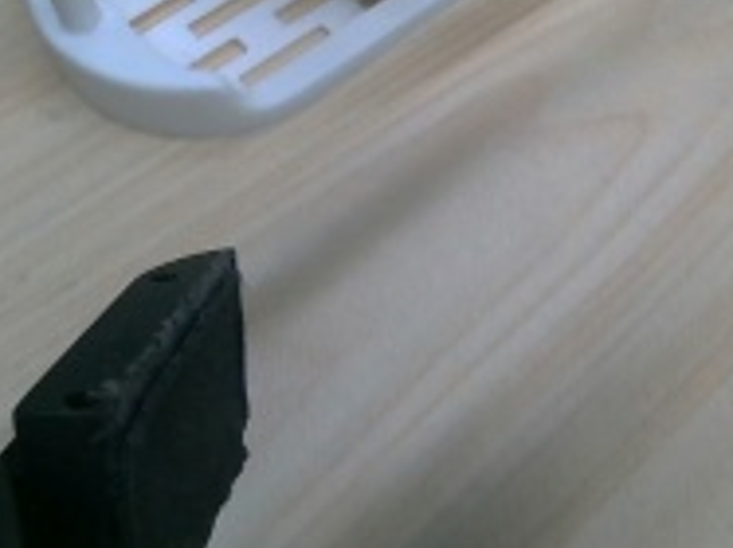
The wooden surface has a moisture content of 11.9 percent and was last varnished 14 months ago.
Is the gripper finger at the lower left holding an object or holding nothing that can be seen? Holding nothing visible
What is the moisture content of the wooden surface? The moisture content of the wooden surface is 11.9 percent.
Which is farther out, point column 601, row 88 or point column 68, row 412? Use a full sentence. In this photo, of point column 601, row 88 and point column 68, row 412, the more distant one is point column 601, row 88.
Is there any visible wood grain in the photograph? Yes, wood grain is visible.
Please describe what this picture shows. A black gripper finger is seen at the lower left above a pale wooden surface, with part of a white slotted object at the top.
